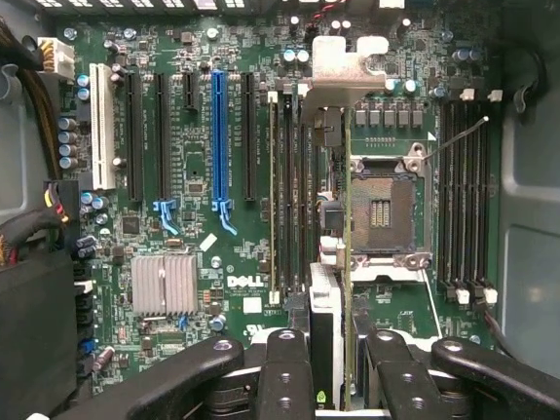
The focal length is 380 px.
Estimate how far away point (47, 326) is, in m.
0.23
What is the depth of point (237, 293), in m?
0.28
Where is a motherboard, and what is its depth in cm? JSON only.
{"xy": [214, 196], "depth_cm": 27.2}
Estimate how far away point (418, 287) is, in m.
0.29
